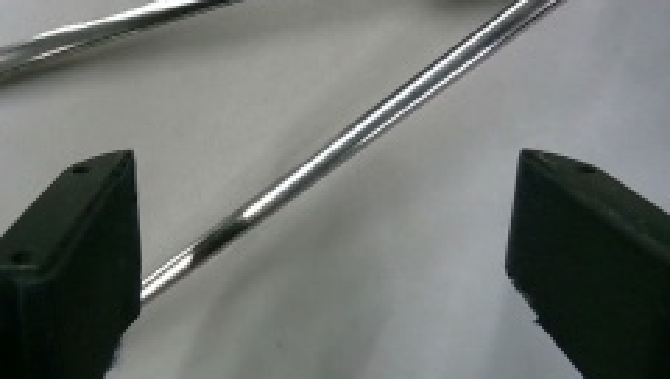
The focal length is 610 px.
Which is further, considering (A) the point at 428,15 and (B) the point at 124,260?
(A) the point at 428,15

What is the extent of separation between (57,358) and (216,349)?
0.074 m

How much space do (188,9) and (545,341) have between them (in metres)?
0.116

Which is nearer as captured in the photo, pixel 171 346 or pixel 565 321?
pixel 565 321

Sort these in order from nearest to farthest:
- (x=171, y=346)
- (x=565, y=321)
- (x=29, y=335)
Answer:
(x=29, y=335) → (x=565, y=321) → (x=171, y=346)

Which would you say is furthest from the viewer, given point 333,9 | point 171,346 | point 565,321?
point 333,9

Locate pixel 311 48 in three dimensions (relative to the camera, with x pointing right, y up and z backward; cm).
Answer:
(-0.6, 3.7, -15.6)

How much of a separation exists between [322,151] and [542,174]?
6.7cm

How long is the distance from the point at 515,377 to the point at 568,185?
2.65 inches

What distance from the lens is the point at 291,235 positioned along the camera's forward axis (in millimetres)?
144

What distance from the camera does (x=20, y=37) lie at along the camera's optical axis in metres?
0.154

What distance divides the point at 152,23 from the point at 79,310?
0.332 feet

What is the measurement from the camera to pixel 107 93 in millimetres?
151

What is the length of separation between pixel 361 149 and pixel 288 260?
3.2cm

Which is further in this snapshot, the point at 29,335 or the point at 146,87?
the point at 146,87

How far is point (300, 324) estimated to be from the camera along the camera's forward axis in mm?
138

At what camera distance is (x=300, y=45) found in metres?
0.157

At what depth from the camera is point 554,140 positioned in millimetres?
153

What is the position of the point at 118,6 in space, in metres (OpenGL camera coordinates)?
(-0.059, 0.050, -0.157)

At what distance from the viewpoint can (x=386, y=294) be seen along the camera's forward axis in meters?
0.141

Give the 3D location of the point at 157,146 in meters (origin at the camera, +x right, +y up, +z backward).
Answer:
(-0.044, 0.011, -0.148)

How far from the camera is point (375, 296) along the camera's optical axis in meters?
0.141

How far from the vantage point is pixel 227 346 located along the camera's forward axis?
136 millimetres
